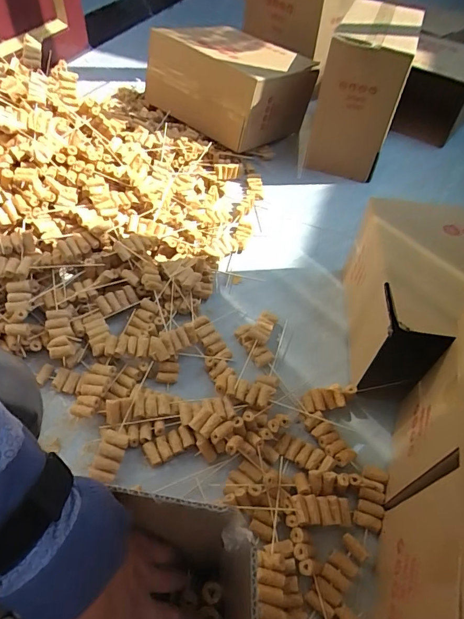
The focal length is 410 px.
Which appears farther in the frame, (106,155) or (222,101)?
(222,101)

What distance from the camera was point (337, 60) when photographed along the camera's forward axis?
104.9cm

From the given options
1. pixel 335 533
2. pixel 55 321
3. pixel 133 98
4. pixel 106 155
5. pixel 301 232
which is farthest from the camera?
pixel 133 98

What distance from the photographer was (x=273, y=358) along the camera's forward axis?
0.751 meters

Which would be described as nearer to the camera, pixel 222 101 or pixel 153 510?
pixel 153 510

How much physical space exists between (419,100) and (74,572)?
1.406 meters

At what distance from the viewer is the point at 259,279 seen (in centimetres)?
90.5

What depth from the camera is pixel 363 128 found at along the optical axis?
3.686 feet

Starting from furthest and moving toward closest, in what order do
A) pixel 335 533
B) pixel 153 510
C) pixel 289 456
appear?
pixel 289 456 → pixel 335 533 → pixel 153 510

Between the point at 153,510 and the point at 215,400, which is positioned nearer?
the point at 153,510

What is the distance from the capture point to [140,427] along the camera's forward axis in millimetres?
640

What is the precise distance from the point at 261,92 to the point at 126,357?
0.786 metres

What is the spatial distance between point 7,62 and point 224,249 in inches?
34.57

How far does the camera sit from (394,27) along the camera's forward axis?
3.695 feet

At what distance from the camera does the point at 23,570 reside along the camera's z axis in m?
0.224

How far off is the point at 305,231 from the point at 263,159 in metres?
0.333

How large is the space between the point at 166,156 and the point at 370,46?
55.4 cm

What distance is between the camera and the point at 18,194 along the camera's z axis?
0.759 metres

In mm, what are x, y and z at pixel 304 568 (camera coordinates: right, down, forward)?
(94, 336, 526)

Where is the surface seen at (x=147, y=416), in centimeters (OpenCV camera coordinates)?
(-13.4, 16.9, 64.1)

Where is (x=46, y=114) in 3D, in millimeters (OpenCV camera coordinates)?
(-388, -407, 856)

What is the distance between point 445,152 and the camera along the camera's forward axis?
4.575 feet

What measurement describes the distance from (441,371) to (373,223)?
0.305m
